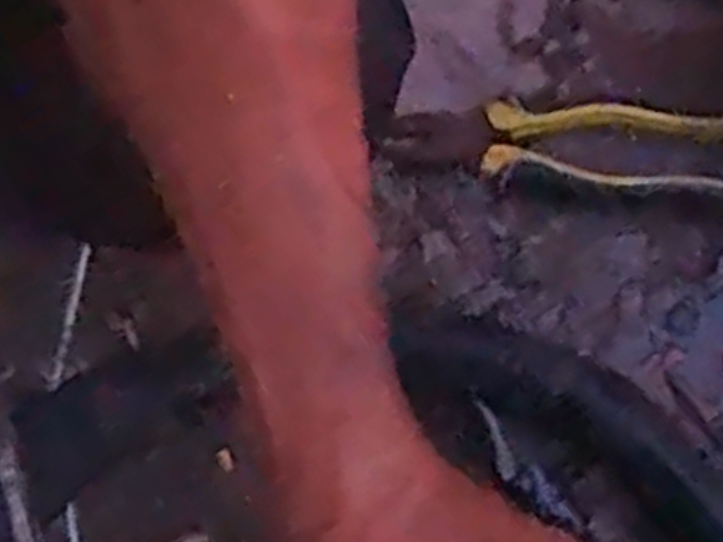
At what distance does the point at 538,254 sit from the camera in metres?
0.558

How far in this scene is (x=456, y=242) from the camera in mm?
566

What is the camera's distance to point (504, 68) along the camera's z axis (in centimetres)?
58.8

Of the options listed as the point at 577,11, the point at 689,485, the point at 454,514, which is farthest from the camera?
the point at 577,11

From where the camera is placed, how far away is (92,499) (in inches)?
21.39

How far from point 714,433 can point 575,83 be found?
0.196 metres

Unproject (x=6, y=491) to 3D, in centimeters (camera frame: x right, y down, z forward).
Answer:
(-16.4, 10.2, 54.3)

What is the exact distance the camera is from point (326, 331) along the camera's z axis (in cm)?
31.1

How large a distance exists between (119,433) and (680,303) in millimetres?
284

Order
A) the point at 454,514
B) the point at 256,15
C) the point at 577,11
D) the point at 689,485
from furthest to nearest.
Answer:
the point at 577,11 > the point at 689,485 > the point at 454,514 > the point at 256,15

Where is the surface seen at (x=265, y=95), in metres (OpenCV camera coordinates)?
(-0.025, -0.047, 0.296)

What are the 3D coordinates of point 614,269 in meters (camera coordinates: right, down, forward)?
(0.129, -0.001, 0.550)

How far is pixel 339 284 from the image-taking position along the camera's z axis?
308mm

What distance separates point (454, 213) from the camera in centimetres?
56.6

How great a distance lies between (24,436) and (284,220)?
0.298 m

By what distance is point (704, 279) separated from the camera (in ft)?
1.786

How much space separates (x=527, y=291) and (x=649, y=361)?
70 mm

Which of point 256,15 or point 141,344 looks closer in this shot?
point 256,15

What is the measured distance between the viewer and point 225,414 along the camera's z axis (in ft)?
1.797

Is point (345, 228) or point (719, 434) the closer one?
point (345, 228)

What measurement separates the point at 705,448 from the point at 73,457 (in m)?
0.305

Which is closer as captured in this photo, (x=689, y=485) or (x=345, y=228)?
(x=345, y=228)

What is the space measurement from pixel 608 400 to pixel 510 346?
5.5cm
